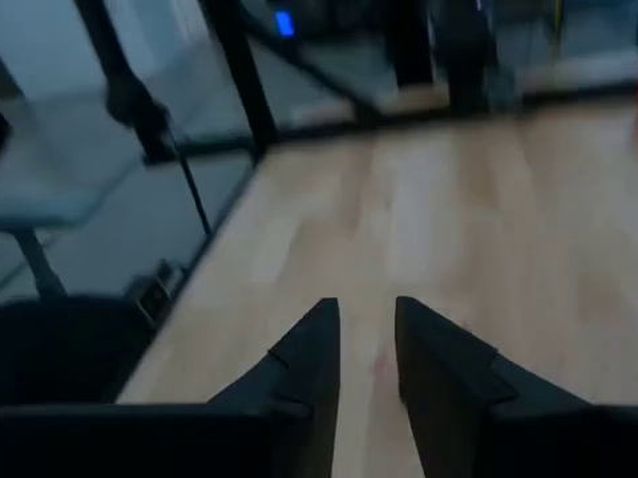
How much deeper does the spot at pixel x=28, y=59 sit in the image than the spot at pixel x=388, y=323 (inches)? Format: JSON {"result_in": 171.0}
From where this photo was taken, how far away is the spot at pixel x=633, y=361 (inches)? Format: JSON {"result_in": 12.7}
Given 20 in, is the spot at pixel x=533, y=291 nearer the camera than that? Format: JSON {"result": true}
